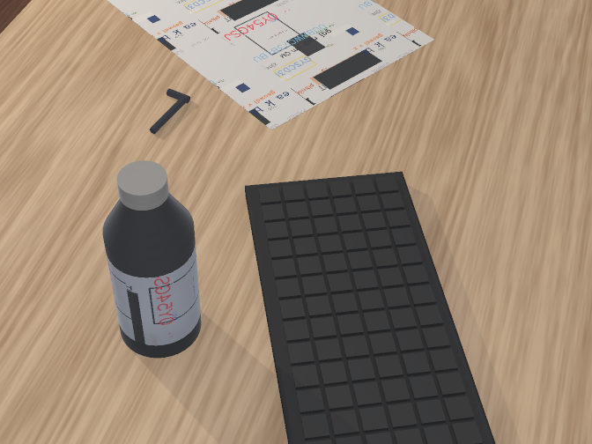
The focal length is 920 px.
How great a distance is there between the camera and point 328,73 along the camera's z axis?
863 millimetres

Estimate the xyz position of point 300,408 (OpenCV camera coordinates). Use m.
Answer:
(0.003, 0.120, 0.596)

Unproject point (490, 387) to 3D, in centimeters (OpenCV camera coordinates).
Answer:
(13.3, 11.3, 63.2)

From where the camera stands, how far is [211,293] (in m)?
0.680

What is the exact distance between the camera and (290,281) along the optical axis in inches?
26.30

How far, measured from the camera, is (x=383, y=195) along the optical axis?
731mm

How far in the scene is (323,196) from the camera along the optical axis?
729mm

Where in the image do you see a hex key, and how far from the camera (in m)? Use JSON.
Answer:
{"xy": [171, 110], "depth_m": 0.810}

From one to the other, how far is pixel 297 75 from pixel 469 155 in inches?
7.14

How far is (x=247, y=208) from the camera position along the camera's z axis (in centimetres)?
73.3

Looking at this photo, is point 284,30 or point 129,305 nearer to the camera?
point 129,305

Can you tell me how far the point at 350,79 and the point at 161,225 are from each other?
35.1cm

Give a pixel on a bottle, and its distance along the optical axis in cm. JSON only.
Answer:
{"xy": [152, 263], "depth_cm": 56.7}

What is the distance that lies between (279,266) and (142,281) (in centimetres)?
13.0

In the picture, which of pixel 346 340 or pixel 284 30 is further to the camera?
pixel 284 30

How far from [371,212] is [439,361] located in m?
0.146

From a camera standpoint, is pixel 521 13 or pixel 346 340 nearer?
pixel 346 340

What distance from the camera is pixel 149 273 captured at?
0.573m

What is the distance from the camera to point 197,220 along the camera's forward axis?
73.0 cm
